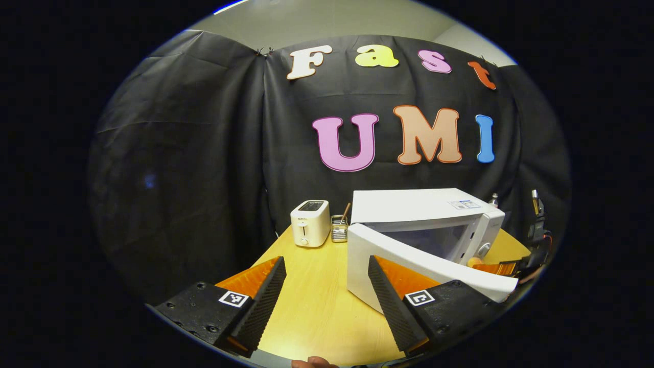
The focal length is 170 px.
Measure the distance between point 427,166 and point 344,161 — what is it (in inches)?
15.10

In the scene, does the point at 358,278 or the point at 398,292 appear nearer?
the point at 398,292

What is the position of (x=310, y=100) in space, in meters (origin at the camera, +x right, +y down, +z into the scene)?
(-0.084, -0.485, 0.696)

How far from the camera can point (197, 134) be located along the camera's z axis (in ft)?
1.398

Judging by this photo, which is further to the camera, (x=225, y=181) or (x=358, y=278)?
(x=225, y=181)

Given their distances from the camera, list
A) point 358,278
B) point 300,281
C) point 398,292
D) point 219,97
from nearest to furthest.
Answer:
point 398,292 → point 358,278 → point 300,281 → point 219,97

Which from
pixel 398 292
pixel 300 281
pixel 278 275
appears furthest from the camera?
pixel 300 281

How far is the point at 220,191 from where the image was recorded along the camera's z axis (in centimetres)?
55.1

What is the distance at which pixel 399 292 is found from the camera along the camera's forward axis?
0.265 feet

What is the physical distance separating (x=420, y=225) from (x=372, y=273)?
0.668ft

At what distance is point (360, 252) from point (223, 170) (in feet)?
1.972

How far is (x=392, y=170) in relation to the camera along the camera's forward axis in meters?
0.670

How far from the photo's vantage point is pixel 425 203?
0.358 m

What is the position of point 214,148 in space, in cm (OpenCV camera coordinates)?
(-43.9, -17.0, 51.1)

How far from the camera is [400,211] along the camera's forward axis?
1.077ft

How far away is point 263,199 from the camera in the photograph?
32.17 inches

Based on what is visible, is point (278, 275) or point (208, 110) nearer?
point (278, 275)

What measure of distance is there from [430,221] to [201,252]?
707 millimetres

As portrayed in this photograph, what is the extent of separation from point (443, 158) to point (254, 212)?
37.32 inches

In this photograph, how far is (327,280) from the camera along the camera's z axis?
405 mm

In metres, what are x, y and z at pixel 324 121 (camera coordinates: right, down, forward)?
(-0.015, -0.346, 0.706)

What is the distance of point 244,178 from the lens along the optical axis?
0.689 m

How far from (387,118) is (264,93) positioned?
65.9cm
